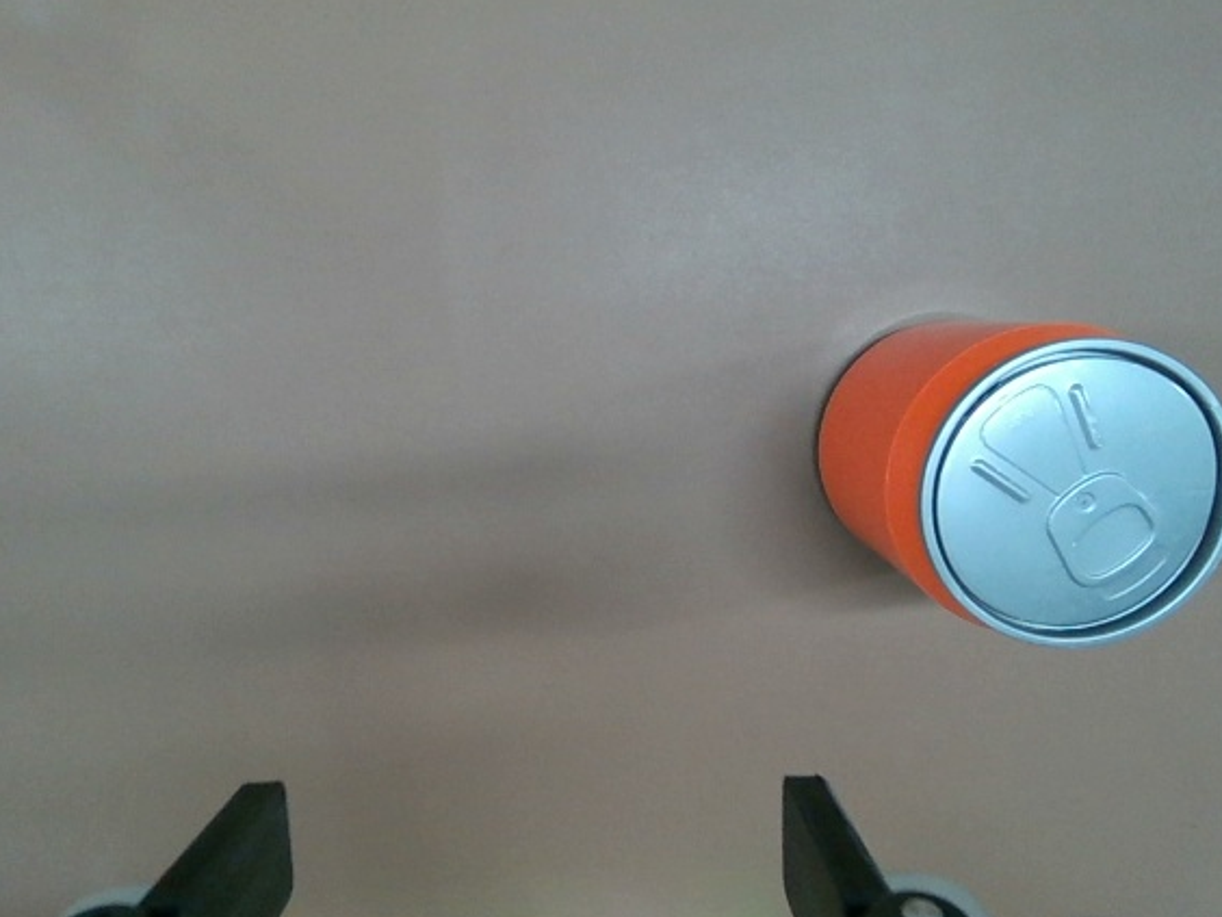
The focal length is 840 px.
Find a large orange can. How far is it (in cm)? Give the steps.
Position in the image: (1043, 471)
Edges: (969, 619), (1087, 325)
Apparent size = √((1087 − 969)² + (619 − 325)²) = 317 px
Real size ≈ 16.5 cm
Distance from the camera = focal length × real size / apparent size = 840 × 16.5 / 317 = 43.7 cm
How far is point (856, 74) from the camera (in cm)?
58.2
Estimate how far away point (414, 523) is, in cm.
65.6
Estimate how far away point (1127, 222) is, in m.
0.594
